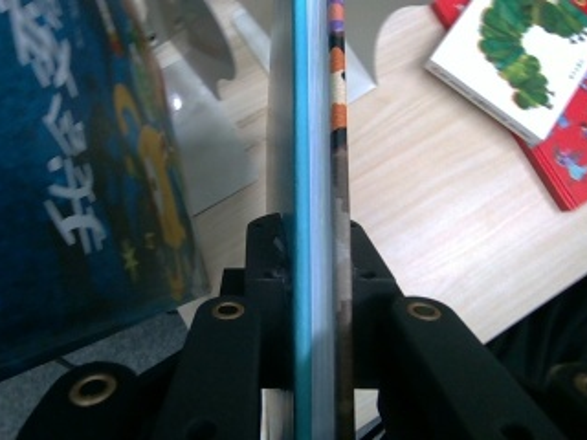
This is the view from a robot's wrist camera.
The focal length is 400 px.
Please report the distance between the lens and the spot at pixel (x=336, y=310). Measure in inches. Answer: That's 2.8 inches.
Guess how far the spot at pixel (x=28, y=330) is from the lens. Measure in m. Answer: Roughly 0.084 metres from the viewpoint.
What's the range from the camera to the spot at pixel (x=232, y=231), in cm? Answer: That's 35.7 centimetres.
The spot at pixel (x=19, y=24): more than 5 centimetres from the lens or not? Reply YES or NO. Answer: YES
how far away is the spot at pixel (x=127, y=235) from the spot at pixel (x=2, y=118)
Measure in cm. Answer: About 7.3 centimetres, straight-line.
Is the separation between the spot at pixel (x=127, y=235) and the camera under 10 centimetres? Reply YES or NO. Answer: NO
